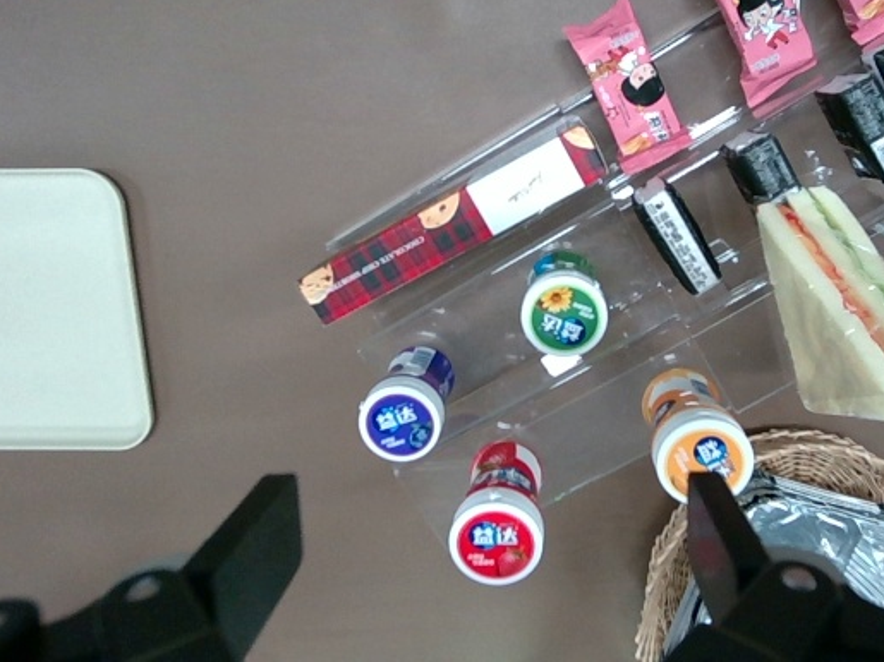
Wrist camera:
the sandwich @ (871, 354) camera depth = 350 millimetres
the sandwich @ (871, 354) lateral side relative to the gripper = right
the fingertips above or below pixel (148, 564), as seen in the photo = above
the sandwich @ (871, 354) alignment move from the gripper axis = right 184 millimetres, then down 26 millimetres
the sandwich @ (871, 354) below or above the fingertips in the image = above
